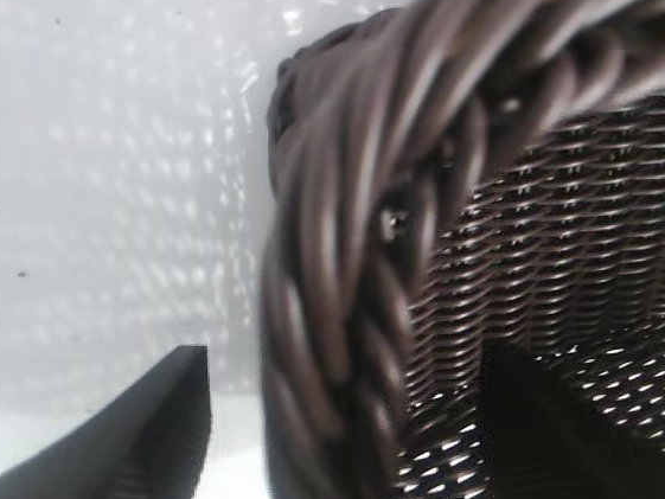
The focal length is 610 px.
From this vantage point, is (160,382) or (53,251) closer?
(160,382)

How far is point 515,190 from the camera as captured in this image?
188mm

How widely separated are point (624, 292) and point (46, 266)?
7.89 inches

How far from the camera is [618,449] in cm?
8.3

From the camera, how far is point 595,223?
0.213 metres

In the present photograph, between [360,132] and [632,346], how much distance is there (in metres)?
0.225

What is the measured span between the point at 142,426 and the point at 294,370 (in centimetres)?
3.3

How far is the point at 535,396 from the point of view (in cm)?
9.8

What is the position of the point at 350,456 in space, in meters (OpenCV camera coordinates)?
(0.002, 0.024, 0.071)

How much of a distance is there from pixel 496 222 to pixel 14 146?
0.437 feet

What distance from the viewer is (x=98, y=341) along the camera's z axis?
16.6 cm

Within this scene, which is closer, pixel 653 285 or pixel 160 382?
pixel 160 382

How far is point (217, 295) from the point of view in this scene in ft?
0.571

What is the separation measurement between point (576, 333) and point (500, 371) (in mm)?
138

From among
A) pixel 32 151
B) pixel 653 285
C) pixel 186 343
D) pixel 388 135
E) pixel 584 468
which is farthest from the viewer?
pixel 653 285

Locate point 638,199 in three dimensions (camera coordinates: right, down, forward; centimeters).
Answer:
(10.9, -1.8, 21.6)

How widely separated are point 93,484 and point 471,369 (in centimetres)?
16.7

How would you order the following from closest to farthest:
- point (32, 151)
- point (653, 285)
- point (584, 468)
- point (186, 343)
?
point (584, 468), point (32, 151), point (186, 343), point (653, 285)

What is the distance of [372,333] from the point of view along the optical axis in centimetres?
6.4

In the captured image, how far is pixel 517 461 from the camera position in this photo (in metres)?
0.105

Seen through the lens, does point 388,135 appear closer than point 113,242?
Yes

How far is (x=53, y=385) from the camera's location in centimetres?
16.7

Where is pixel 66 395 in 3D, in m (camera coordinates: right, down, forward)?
(-0.072, 0.039, 0.170)
